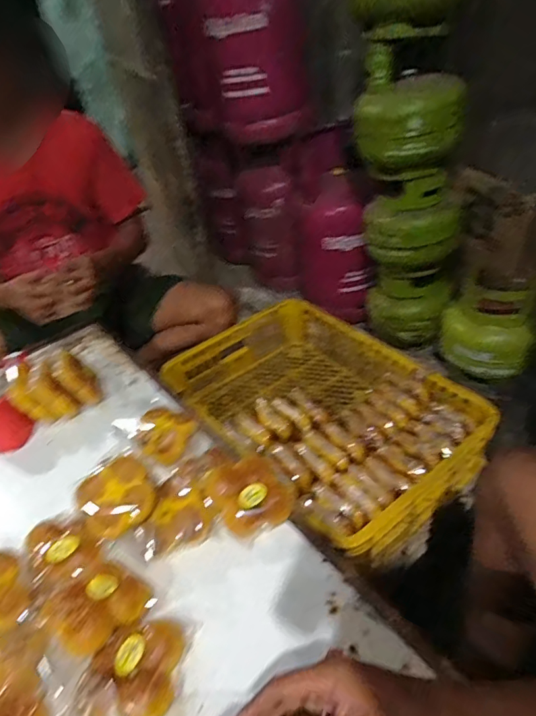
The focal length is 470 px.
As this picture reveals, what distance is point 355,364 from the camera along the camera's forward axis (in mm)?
1163

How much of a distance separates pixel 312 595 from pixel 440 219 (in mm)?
974

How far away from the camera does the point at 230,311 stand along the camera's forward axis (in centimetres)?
120.5

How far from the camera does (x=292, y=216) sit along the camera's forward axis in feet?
4.935

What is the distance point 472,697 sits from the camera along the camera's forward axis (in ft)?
1.155

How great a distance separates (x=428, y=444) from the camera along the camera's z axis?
843 millimetres

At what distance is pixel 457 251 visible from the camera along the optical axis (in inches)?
51.47

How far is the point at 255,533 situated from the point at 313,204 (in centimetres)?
106.3

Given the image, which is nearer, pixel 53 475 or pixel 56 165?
pixel 53 475

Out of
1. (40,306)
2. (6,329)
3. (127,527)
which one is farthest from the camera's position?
(6,329)

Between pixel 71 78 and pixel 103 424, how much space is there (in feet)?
6.174

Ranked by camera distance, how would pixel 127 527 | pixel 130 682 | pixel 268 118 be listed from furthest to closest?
pixel 268 118 > pixel 127 527 > pixel 130 682

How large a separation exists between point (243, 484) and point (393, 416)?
36.0 centimetres

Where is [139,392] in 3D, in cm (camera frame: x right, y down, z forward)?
(-26.4, 7.1, 97.3)

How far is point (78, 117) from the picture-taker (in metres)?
1.131

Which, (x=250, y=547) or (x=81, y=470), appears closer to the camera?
(x=250, y=547)

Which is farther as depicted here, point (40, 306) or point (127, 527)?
point (40, 306)

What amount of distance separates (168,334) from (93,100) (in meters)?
1.498

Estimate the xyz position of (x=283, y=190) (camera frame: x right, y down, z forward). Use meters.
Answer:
(0.049, -0.531, 1.501)

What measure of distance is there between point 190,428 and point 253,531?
0.787 feet

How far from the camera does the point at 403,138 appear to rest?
105.1 centimetres

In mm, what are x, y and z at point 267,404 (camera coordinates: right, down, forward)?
(-2, 95, 969)

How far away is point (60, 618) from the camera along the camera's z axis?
1.969ft
